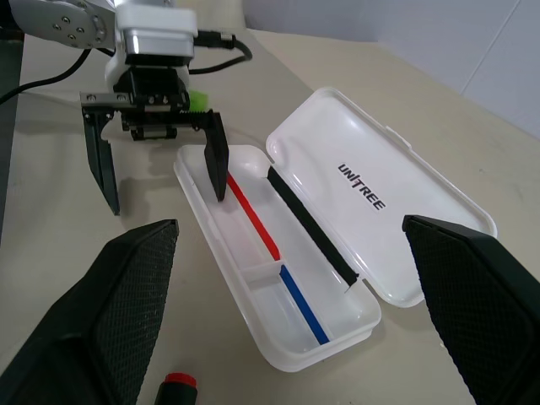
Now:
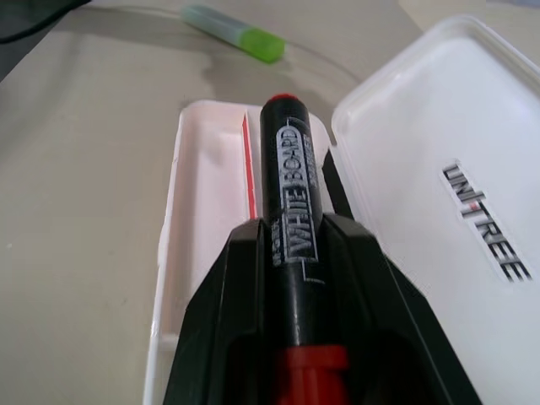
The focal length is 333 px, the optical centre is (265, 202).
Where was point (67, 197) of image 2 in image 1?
[111, 232]
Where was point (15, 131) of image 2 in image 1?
[38, 195]
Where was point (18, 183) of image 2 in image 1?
[69, 231]
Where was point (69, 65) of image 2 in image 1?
[46, 136]
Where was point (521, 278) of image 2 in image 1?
[382, 207]
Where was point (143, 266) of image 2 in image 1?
[189, 259]
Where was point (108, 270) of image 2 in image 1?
hidden
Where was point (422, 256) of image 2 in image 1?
[340, 211]
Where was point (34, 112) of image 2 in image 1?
[43, 178]
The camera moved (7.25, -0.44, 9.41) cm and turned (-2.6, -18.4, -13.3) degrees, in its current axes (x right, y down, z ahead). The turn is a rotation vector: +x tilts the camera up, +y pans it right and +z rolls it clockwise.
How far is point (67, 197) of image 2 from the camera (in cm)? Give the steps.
Same point in image 1: (111, 232)
Lens distortion: small
Corrected for the turn = (111, 232) rotated by (2.6, 18.4, 13.3) degrees = (226, 194)
Parallax in x = 226 - 67 = 159 px
Pixels from centre = 226 - 265 = -39 px
Depth = (focal length * move right - pixels from centre * move ahead) / parallax = (333 * 7.25 - (-39) * 9.41) / 159 = (2414.25 - (-366.99)) / 159 = 2781.24 / 159 = 17.5 cm
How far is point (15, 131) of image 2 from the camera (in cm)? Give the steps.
Same point in image 1: (38, 195)
Lens distortion: small
Corrected for the turn = (38, 195) rotated by (2.6, 18.4, 13.3) degrees = (177, 148)
Parallax in x = 177 - 15 = 162 px
Pixels from centre = 177 - 265 = -88 px
Depth = (focal length * move right - pixels from centre * move ahead) / parallax = (333 * 7.25 - (-88) * 9.41) / 162 = (2414.25 - (-828.08)) / 162 = 3242.33 / 162 = 20.0 cm
